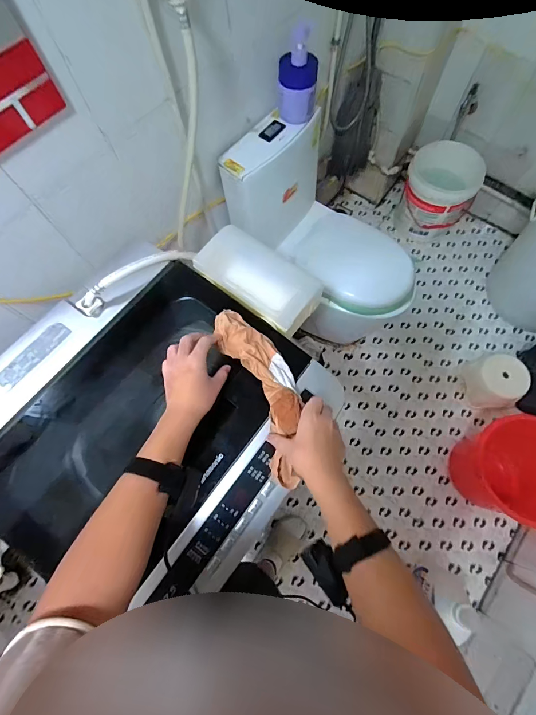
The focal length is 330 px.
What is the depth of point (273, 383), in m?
0.55
